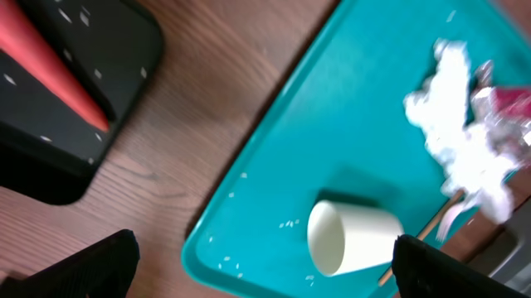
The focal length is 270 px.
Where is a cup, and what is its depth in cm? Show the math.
Location: (354, 232)
Endpoints: (348, 271), (359, 205)
Apparent size = sqrt((359 - 348)^2 + (271 - 205)^2) = 67 px
Physical size ≈ 7.0 cm
Distance = focal length * physical size / apparent size = 270 * 7.0 / 67 = 28.2 cm
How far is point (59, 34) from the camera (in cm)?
21.7
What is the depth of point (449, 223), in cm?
34.5
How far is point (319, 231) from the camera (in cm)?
30.8
